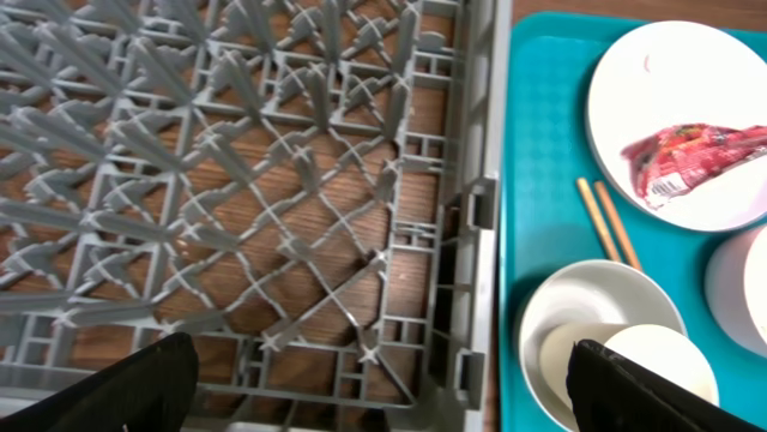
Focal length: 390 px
(1) In which lateral direction, left or right, does the small white cup at (648, 343) sit relative to the gripper?
Solution: right
(2) In which lateral direction, left or right, does the red snack wrapper at (690, 151) sit relative to the gripper?
Solution: right
(3) In which lateral direction, left or right, does the white plate at (680, 76) sit relative to the gripper?
Solution: right
(4) Work out whether, in its camera frame, the gripper shifts up or down to point straight at the white plate at (680, 76).
Solution: up
(5) Along the approach direction, how far is the white plate at (680, 76) past the fingertips in inches?
Solution: 11.5 in
(6) I'd like the distance from the camera to the red snack wrapper at (690, 151). In inches, please.
Solution: 12.8 in
